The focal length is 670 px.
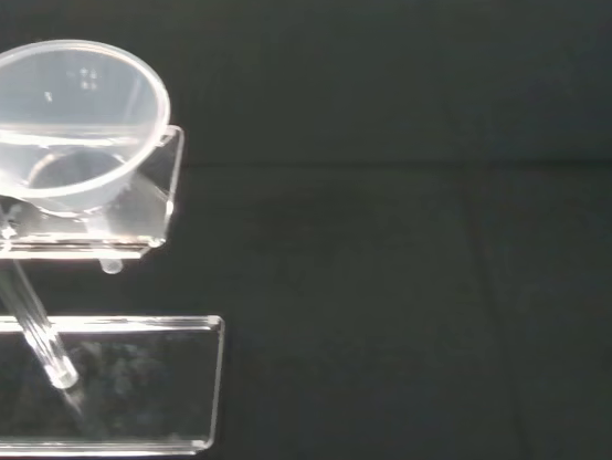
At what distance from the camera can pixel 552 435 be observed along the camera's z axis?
1.391 ft

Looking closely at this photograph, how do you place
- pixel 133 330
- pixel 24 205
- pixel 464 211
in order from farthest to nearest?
1. pixel 464 211
2. pixel 133 330
3. pixel 24 205

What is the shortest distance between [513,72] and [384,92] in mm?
134

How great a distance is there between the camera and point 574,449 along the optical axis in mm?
418

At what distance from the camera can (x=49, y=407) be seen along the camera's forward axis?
436 millimetres

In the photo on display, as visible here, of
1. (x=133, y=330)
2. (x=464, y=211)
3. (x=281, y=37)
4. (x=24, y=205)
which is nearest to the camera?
(x=24, y=205)

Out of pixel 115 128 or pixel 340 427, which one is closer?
pixel 115 128

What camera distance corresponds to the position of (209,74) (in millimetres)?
671

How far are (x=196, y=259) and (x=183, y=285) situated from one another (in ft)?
0.085

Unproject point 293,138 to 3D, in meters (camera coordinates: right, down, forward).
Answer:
(-0.011, -0.082, 0.608)

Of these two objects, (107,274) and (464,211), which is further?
(464,211)

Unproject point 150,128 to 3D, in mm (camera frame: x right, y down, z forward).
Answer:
(-65, -43, 287)

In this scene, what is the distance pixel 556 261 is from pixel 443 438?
0.581 feet

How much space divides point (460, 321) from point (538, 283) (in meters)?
0.072

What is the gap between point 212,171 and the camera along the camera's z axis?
1.903ft

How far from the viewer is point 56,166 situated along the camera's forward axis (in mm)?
306

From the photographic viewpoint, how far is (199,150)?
1.958 feet

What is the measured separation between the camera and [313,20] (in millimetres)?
736

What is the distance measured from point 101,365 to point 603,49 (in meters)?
0.580

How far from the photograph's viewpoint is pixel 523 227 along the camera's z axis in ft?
1.770

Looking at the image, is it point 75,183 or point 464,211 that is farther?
point 464,211

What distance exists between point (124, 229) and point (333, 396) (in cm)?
20.9

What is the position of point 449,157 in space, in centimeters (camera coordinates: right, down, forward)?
(12.6, -6.4, 59.3)
